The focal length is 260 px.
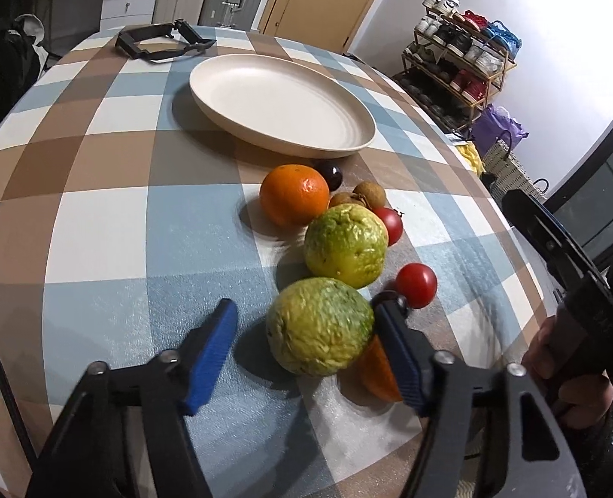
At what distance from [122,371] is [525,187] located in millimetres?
1240

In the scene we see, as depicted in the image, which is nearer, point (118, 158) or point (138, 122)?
point (118, 158)

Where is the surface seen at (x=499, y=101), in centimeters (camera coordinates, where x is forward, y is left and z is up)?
(111.4, -119.9, 88.7)

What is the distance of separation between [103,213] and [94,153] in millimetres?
62

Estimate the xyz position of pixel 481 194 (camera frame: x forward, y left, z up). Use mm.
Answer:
(353, -284, 85)

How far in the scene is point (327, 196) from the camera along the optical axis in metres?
0.157

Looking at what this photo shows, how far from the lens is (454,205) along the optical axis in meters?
0.284

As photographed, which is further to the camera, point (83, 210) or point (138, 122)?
point (138, 122)

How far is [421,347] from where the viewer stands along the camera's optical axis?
80 millimetres

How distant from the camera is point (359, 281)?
130 mm

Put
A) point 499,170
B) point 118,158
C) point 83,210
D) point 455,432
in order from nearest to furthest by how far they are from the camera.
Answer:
1. point 455,432
2. point 83,210
3. point 118,158
4. point 499,170

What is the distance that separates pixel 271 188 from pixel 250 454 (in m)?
0.141

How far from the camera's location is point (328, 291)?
10.6 cm

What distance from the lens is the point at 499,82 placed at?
3.329 feet

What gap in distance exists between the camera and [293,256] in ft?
0.526

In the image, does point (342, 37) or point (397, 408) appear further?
point (342, 37)

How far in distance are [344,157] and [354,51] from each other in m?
2.641

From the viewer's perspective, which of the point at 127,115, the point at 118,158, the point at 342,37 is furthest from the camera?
the point at 342,37

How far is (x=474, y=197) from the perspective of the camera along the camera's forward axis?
1.088 feet

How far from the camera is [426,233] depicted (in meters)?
0.227

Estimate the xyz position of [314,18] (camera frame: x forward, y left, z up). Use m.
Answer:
(1.651, -0.068, 2.008)

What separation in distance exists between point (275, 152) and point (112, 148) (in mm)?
134

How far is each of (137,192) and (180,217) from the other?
0.037 m
